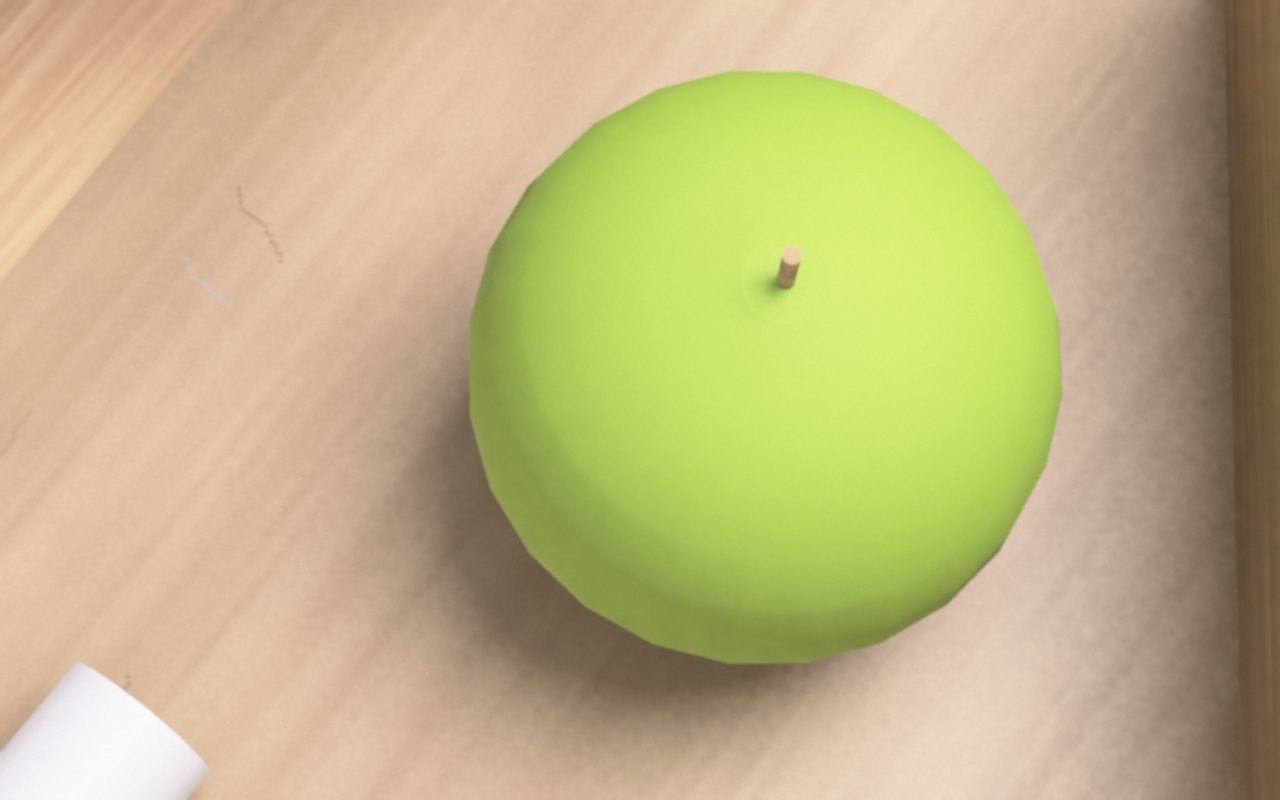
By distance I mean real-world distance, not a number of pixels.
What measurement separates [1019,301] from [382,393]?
108mm

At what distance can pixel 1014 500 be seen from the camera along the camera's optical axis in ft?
1.642

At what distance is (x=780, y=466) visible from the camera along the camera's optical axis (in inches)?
18.83

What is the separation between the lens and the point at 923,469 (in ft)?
1.586

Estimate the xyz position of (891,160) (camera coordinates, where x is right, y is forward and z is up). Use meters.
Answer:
(0.034, 0.492, 0.032)

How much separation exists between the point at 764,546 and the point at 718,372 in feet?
0.079

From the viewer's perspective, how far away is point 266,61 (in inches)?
22.34

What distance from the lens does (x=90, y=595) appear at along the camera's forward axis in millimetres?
542

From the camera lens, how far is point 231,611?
542 millimetres

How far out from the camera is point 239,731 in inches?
21.14

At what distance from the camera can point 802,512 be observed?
481mm

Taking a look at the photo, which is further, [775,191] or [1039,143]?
[1039,143]

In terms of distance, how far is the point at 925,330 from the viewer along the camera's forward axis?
0.482 metres

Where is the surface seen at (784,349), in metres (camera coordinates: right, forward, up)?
(0.019, 0.478, 0.007)

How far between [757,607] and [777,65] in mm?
113

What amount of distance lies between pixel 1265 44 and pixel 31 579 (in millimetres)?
198

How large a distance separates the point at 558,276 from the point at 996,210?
0.199ft

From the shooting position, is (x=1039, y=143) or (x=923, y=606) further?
(x=1039, y=143)

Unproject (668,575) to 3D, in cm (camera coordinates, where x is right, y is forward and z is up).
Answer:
(0.4, 48.9, -2.3)

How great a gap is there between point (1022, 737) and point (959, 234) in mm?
90
